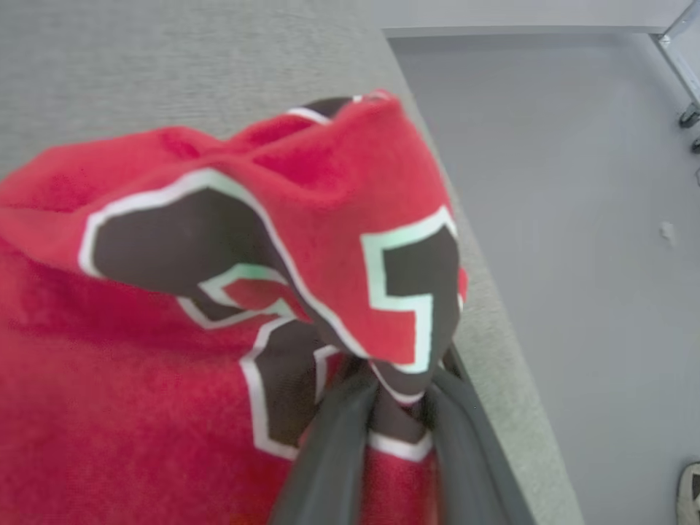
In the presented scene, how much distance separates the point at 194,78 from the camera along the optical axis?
0.210m

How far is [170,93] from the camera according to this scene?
20.2 cm

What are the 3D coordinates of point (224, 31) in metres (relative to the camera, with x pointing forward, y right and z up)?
(0.233, -0.079, 0.145)

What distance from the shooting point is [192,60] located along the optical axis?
8.51 inches

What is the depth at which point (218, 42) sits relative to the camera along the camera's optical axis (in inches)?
8.96

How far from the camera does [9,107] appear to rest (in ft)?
0.601

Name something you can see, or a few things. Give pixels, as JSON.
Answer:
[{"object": "garment", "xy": [72, 351]}]

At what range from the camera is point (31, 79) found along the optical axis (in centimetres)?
19.2

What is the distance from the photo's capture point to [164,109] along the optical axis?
19.7 centimetres

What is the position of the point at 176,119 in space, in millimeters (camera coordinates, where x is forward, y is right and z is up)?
(195, -88, 73)

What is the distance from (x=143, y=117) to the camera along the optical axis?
0.632ft
